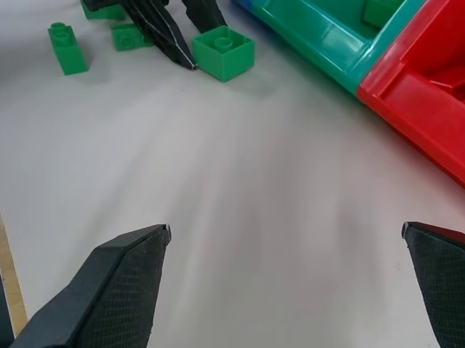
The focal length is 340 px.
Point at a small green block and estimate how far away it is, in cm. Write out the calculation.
Location: (223, 52)
Edges: (198, 64), (252, 40)
Apparent size = √((252 - 198)² + (64 - 40)²) = 59 px
Physical size ≈ 4.1 cm
Depth = focal length × physical size / apparent size = 340 × 4.1 / 59 = 23.6 cm
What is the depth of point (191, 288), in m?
0.147
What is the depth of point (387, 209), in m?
0.177
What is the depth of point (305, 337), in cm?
13.6
